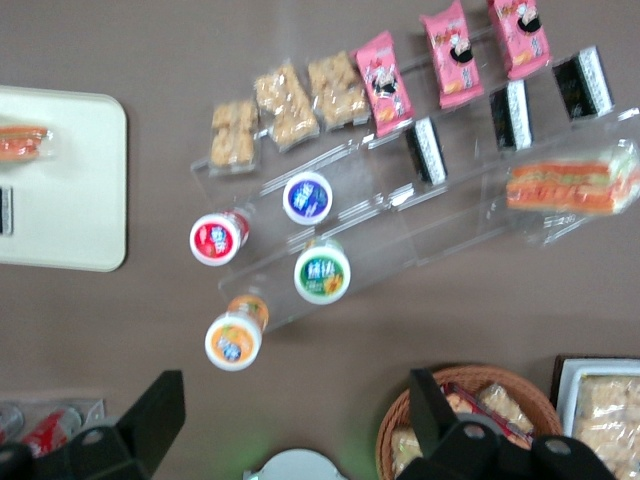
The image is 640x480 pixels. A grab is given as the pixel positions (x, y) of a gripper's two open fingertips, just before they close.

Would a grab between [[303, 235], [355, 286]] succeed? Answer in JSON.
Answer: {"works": true}

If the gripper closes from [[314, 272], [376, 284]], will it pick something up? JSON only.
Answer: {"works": false, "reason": "finger_hits_object"}

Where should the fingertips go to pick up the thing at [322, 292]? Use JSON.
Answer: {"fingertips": [[287, 267], [358, 269]]}

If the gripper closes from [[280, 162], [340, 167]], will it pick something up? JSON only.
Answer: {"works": false, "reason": "slips"}

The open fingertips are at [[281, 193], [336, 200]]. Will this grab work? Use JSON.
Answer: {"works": true}

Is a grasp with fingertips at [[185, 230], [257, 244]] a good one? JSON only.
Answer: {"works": true}

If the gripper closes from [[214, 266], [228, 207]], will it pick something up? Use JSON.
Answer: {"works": true}

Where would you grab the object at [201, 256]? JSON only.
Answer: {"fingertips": [[204, 209], [237, 264]]}

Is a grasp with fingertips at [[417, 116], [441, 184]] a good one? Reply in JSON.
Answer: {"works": true}

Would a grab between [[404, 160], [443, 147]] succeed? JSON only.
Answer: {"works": true}

